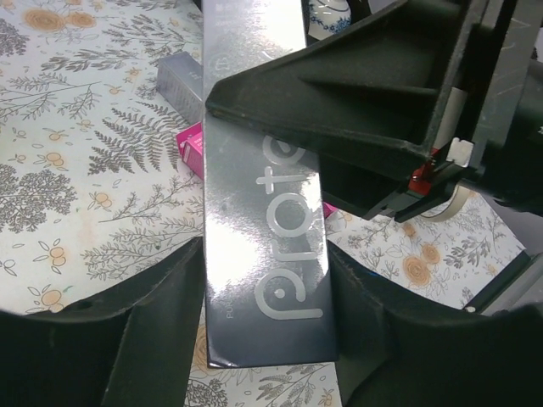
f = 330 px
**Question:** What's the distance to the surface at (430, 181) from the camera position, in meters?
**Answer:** 0.117 m, roughly.

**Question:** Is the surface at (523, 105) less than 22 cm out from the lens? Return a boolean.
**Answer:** True

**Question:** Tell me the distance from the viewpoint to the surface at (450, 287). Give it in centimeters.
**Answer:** Looks like 40.2 cm.

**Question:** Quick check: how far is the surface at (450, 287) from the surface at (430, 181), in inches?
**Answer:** Estimated: 13.7 in.

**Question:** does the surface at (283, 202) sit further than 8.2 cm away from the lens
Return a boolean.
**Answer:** True

